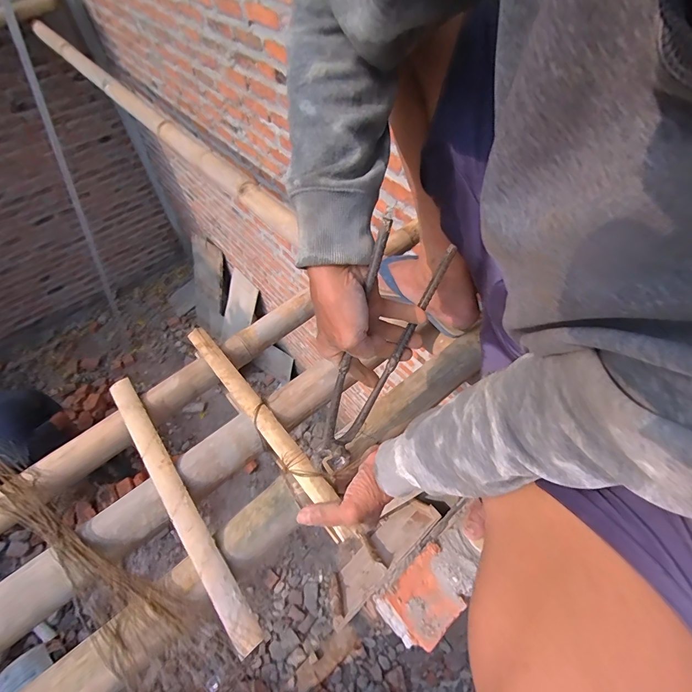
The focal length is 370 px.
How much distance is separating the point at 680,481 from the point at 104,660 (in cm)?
51.3

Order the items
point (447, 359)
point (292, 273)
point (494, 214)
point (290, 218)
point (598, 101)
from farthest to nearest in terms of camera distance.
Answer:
1. point (292, 273)
2. point (290, 218)
3. point (447, 359)
4. point (494, 214)
5. point (598, 101)

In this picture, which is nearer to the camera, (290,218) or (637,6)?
(637,6)

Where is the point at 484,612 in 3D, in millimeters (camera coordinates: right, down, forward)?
(91, 175, 245)

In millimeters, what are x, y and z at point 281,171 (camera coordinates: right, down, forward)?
(-255, -686, 1466)

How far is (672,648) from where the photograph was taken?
0.19 metres

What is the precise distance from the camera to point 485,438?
0.30 metres

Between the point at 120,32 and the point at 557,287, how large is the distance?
2.85 metres

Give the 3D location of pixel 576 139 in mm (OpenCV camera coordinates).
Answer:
(114, -103, 185)

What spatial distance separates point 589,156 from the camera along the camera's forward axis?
18.4cm

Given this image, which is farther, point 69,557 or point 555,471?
point 69,557

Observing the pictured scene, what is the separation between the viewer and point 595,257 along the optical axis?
6.54 inches

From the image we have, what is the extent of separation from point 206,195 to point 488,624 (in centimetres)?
286.7

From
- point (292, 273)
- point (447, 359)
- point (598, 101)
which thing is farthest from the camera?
point (292, 273)

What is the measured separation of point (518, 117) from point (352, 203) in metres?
0.17

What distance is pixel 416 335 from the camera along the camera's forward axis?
17.43 inches

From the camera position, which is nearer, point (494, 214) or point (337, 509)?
point (494, 214)

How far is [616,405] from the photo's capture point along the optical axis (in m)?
0.18

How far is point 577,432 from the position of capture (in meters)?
0.24

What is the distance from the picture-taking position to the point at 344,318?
1.098 ft

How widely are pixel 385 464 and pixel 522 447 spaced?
7.23 inches

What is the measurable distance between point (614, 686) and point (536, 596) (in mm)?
52

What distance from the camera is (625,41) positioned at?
15.7 centimetres
